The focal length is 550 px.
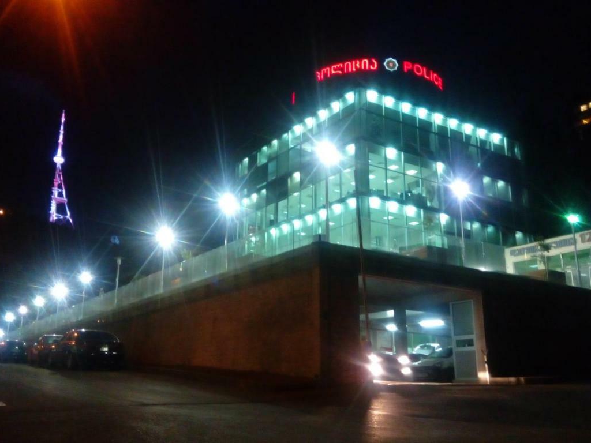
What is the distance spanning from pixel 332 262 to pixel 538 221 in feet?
116

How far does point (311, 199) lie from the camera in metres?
40.0

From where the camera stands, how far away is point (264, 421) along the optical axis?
860cm

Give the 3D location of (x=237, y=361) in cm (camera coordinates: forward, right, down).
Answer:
(1992, -212, 511)

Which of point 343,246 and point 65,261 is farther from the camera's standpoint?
point 65,261

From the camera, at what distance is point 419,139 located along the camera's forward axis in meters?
40.7

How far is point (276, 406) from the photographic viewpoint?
11.1m

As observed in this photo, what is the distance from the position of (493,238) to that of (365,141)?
1325cm

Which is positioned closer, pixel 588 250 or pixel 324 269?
pixel 324 269

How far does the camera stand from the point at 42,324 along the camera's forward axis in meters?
54.7

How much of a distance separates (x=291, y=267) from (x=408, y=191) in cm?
2234

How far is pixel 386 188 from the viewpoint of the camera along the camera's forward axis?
124 ft

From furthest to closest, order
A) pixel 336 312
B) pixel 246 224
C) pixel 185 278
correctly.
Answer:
pixel 246 224
pixel 185 278
pixel 336 312

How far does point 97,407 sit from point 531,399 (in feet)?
31.6

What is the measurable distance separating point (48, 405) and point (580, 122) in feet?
117

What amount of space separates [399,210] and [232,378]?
923 inches

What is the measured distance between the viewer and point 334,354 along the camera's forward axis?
16428 mm

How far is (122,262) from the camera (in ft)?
228

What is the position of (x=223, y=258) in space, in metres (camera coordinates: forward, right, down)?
(23.20, -3.06, 1.56)

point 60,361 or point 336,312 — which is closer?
point 336,312

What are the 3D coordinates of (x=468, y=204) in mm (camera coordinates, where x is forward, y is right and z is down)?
(41652, 12977, -1282)

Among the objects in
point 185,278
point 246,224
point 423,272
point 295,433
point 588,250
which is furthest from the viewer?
point 246,224

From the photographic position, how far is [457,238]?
76.2ft
